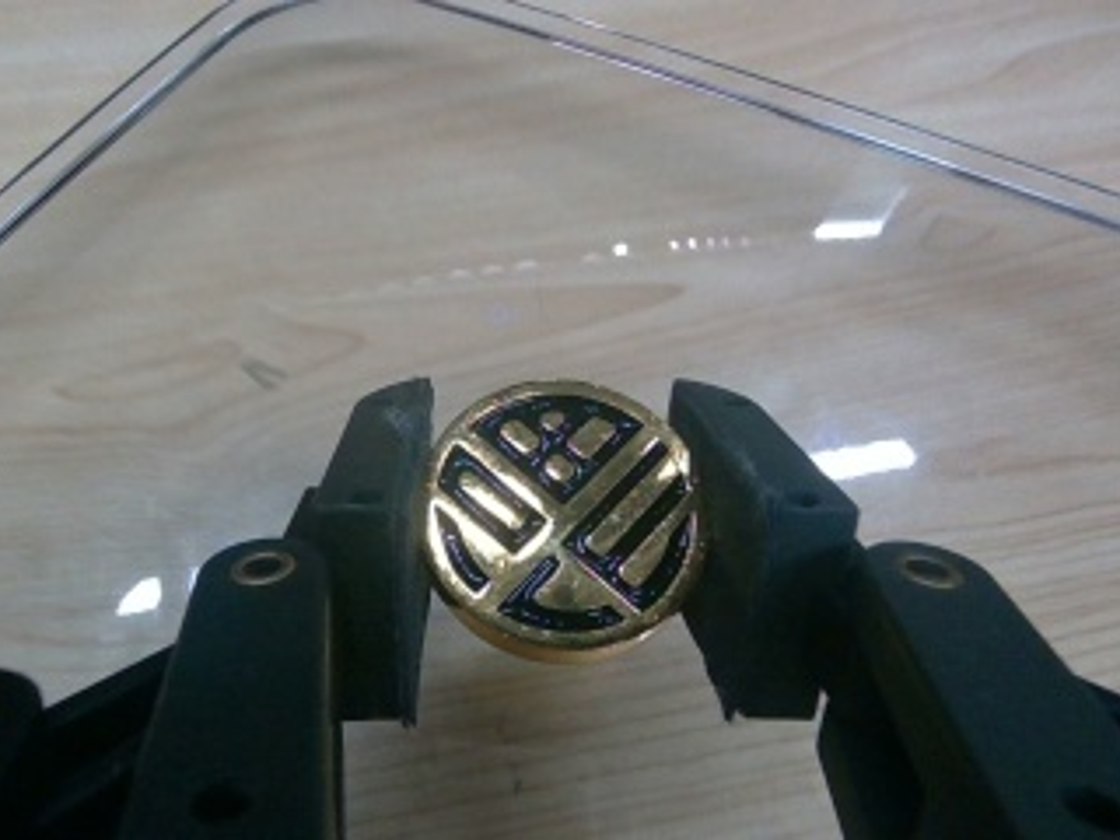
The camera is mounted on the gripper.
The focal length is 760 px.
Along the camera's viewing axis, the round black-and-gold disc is 9.0 cm out.
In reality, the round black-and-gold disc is 3.1 cm wide.
